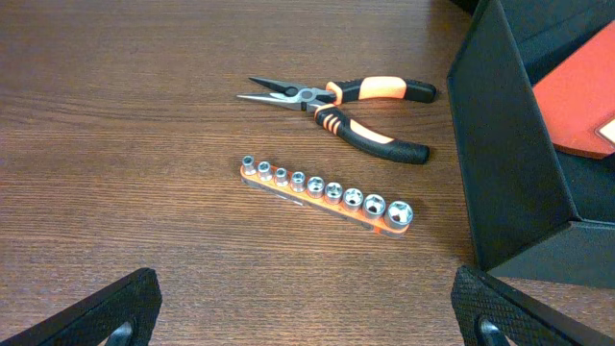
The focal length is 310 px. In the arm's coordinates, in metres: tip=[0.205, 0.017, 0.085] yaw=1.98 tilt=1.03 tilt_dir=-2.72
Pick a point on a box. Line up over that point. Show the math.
Box: at (541, 190)
Going straight down, the gripper lands at: (309, 327)
Error right in the image ≈ 0.106 m
Error up in the image ≈ 0.047 m
Image right, in the arm's axes = (cos(yaw), sin(yaw)) = (cos(1.98), sin(1.98)) = (-0.398, 0.917)
Image up, in the arm's axes = (-sin(yaw), cos(yaw)) = (-0.917, -0.398)
Move = error right × image right + error up × image up = 0.106 × (-0.398, 0.917) + 0.047 × (-0.917, -0.398) = (-0.085, 0.078) m
New position = tip + move = (0.205, 0.017) + (-0.085, 0.078) = (0.120, 0.095) m
Length of the move = √((-0.085)² + 0.078²) = 0.115 m
Lined up before moving (within 0.02 m)? 0.115 ≥ 0.02, so no
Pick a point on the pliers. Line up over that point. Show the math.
Pliers: at (300, 97)
Going straight down, the gripper lands at: (309, 327)
Error right in the image ≈ -0.008 m
Error up in the image ≈ 0.172 m
Image right, in the arm's axes = (cos(yaw), sin(yaw)) = (cos(1.98), sin(1.98)) = (-0.398, 0.917)
Image up, in the arm's axes = (-sin(yaw), cos(yaw)) = (-0.917, -0.398)
Move = error right × image right + error up × image up = -0.008 × (-0.398, 0.917) + 0.172 × (-0.917, -0.398) = (-0.155, -0.076) m
New position = tip + move = (0.205, 0.017) + (-0.155, -0.076) = (0.050, -0.059) m
Length of the move = √((-0.155)² + (-0.076)²) = 0.173 m
Lined up before moving (within 0.02 m)? 0.173 ≥ 0.02, so no
